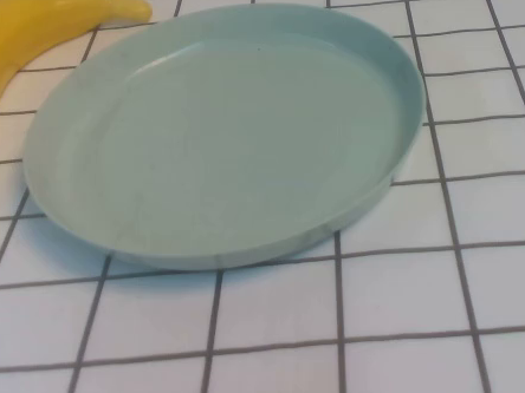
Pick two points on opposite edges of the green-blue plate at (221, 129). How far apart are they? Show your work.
Real span ~ 18.7 cm
Edges: (25, 177), (424, 98)
Span in pixels = sqrt((424 - 25)**2 + (177 - 98)**2) = 407 px
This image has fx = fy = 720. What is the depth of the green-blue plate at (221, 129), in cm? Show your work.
Depth = focal length * real span / span in pixels = 720 * 18.7 / 407 = 33.1 cm
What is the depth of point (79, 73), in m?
0.377
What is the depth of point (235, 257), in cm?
28.5
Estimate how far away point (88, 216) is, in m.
0.323
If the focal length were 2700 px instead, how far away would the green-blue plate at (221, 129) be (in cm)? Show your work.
Depth = focal length * real span / span in pixels = 2700 * 18.7 / 407 = 124.1 cm
